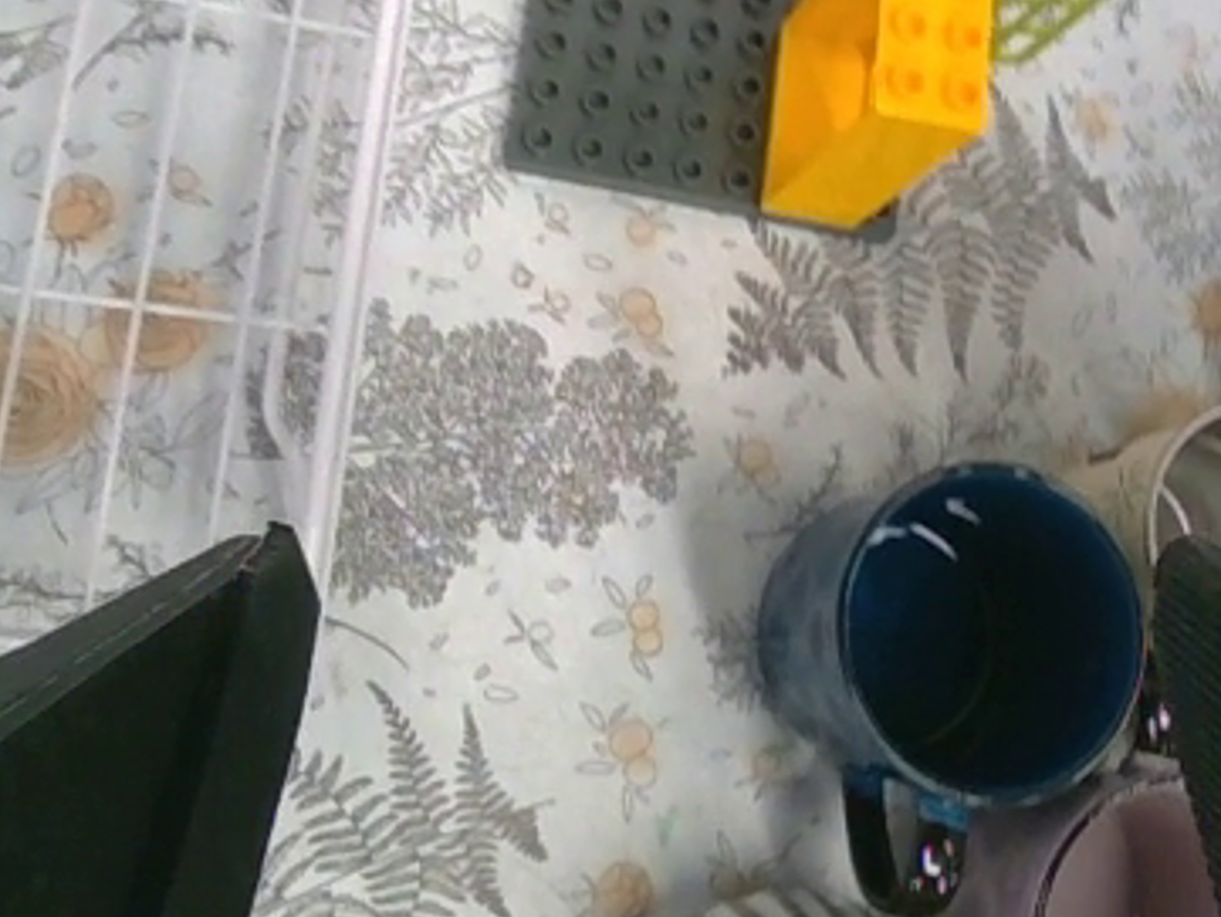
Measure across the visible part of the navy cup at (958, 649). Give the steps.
True size ≈ 9.9 cm
Edge pixels: (885, 498), (1031, 800)
Size in the image = sqrt((1031 - 885)^2 + (800 - 498)^2) = 335 px
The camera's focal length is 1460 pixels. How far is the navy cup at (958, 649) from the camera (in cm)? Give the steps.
Distance from the camera = focal length * true size / size in the image = 1460 * 9.9 / 335 = 43.1 cm
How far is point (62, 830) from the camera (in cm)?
9.5
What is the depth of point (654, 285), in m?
0.461
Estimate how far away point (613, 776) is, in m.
0.429
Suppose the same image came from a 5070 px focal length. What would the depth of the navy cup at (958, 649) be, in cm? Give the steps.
Distance from the camera = focal length * true size / size in the image = 5070 * 9.9 / 335 = 149.8 cm
